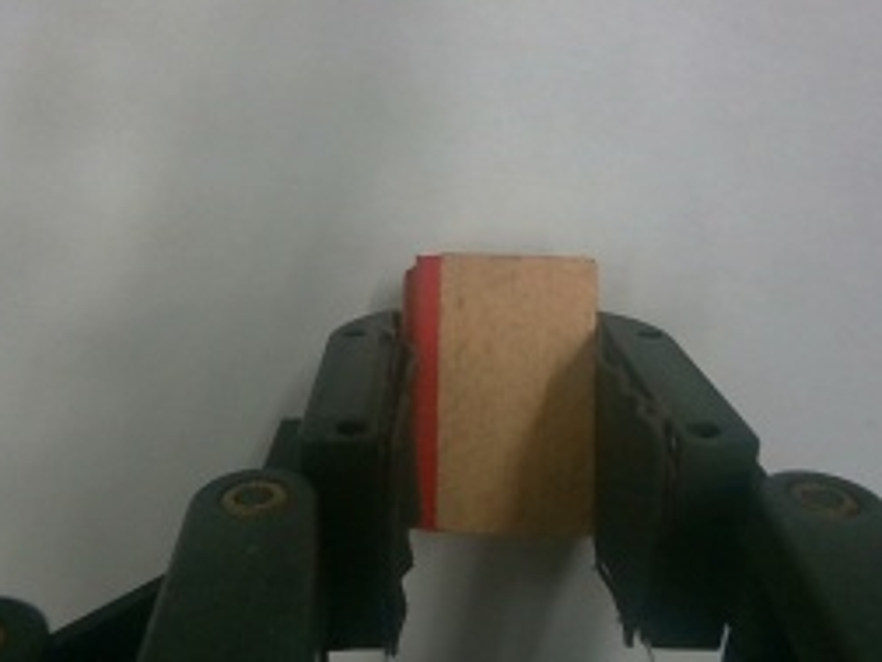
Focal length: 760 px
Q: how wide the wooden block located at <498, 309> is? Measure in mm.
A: 20 mm
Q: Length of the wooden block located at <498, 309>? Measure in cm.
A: 3.1 cm
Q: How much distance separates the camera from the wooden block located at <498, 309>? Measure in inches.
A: 3.4 in
